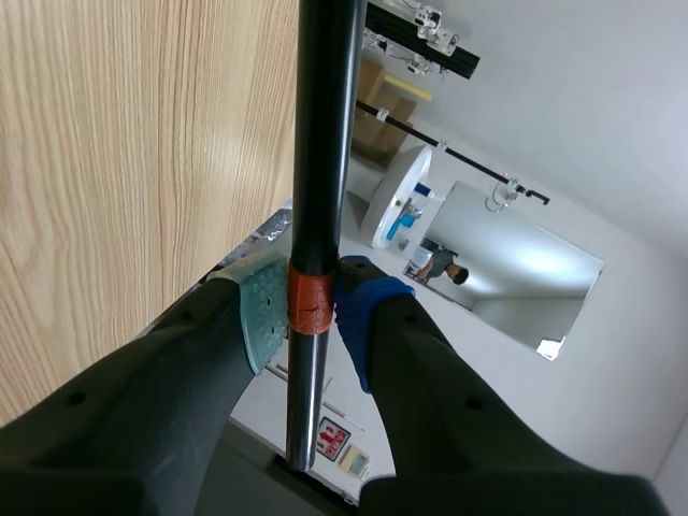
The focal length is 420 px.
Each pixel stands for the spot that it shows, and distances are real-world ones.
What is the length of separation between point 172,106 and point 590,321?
2.47 metres

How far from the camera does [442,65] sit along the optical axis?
1.52m

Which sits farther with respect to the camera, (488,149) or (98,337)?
(488,149)

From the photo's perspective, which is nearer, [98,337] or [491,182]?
[98,337]

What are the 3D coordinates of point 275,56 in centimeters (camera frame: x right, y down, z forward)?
(-5.4, -14.3, 29.9)

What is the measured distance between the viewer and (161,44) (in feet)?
0.65

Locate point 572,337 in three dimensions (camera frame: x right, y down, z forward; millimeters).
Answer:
(1185, 435, 2228)

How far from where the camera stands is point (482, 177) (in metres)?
2.35

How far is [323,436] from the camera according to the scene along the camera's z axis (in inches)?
89.51

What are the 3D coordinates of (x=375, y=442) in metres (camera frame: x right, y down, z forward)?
(0.135, 1.002, 2.248)

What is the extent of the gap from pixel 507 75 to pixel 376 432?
1833 millimetres

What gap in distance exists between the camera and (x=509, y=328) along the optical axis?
2.26 meters

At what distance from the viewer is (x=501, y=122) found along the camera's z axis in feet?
6.45

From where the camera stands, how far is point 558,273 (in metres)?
2.27

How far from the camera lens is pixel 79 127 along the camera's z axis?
0.18 meters

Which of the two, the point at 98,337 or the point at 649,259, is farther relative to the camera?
the point at 649,259

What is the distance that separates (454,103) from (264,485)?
2967 mm

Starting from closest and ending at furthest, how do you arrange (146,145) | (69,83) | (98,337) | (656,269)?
(69,83)
(146,145)
(98,337)
(656,269)

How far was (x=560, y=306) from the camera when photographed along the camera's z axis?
2250 mm

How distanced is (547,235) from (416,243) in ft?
2.35

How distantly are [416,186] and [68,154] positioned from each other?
217.3 centimetres

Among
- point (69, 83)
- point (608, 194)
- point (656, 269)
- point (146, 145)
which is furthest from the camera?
point (656, 269)

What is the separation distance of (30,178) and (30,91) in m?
0.04
